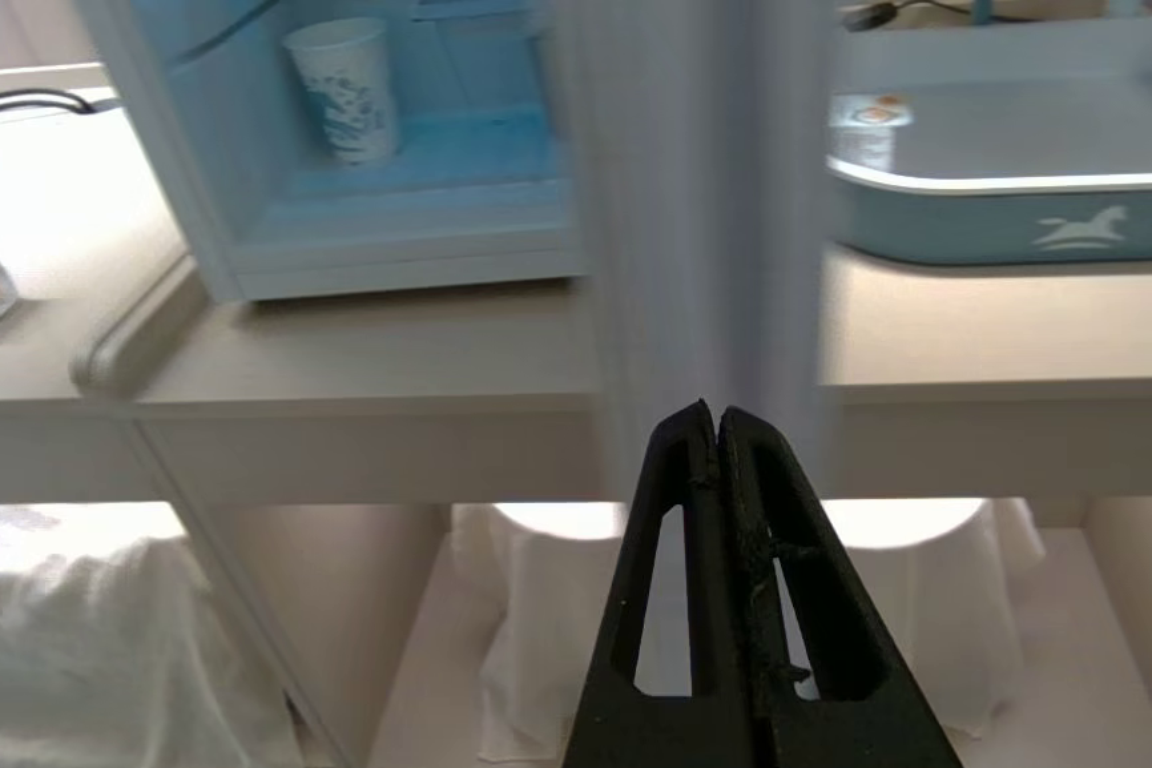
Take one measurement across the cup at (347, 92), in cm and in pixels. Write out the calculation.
Real span: about 6.1 cm
Endpoints: (307, 98), (390, 86)
Span in pixels = sqrt((390 - 307)^2 + (98 - 86)^2) = 84 px
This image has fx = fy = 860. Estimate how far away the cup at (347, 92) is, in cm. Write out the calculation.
Distance from the camera = focal length * real span / span in pixels = 860 * 6.1 / 84 = 62.5 cm
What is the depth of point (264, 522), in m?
0.723
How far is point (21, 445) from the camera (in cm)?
60.2
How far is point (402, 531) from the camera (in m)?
1.001
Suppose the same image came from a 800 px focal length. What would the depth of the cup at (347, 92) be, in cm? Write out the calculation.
Distance from the camera = focal length * real span / span in pixels = 800 * 6.1 / 84 = 58.1 cm
